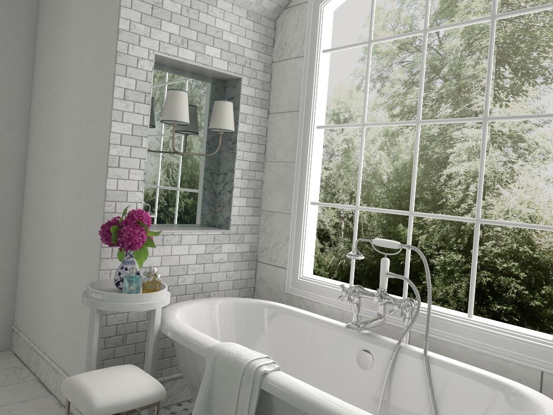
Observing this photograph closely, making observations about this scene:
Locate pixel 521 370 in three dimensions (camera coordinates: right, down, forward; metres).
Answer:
(1.14, 0.85, 2.22)

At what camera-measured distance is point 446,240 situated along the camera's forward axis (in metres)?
7.89

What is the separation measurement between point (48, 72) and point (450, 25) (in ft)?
9.41

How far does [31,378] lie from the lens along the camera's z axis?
341 centimetres

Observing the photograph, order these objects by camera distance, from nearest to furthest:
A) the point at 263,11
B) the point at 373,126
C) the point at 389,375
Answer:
the point at 389,375 → the point at 373,126 → the point at 263,11

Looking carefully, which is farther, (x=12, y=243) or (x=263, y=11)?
(x=12, y=243)

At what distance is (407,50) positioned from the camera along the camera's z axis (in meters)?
8.62

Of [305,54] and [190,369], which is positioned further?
[305,54]

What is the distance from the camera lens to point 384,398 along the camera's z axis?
2.37 m

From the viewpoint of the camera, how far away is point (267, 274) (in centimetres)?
351

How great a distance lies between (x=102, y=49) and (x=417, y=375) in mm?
2541

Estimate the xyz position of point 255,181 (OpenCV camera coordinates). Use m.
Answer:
(-0.15, -0.04, 3.55)

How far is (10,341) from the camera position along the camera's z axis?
3899mm

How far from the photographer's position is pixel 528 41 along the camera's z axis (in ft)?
23.4

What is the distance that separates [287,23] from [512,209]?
5.26m

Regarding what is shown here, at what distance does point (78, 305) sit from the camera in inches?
117

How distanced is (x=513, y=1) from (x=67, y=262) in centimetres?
733

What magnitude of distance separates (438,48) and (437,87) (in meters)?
0.68

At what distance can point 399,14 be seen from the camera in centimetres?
879

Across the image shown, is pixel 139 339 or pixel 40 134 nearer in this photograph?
pixel 139 339

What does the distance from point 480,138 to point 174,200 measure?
588 cm

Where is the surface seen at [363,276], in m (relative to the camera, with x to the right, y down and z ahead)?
(1.65, 1.69, 9.04)

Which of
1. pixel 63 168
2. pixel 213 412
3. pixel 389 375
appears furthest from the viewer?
pixel 63 168
